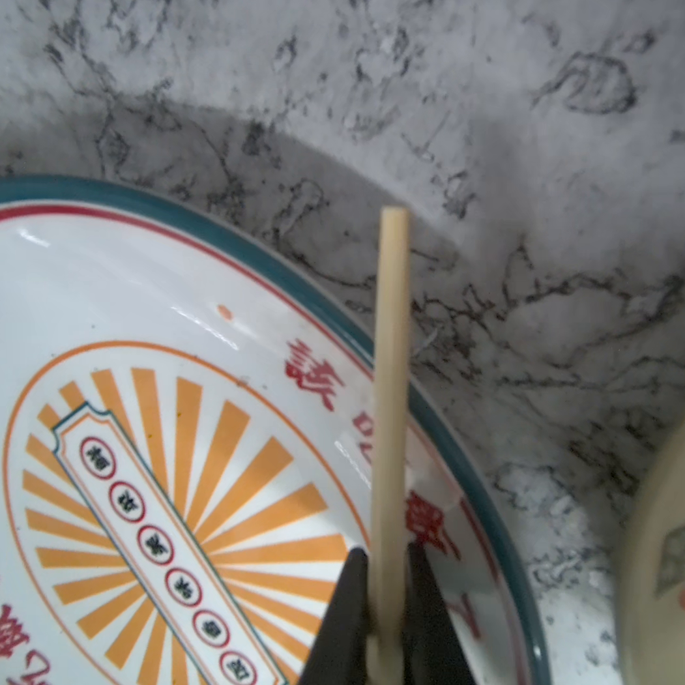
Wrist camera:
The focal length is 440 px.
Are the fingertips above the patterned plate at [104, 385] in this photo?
No.
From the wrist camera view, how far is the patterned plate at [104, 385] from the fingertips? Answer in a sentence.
The patterned plate is 8.3 cm away.
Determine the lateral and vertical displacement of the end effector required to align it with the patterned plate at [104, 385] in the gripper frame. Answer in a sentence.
The gripper should go 7.3 cm to the left and 2.6 cm up.
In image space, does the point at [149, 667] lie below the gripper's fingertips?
Yes.
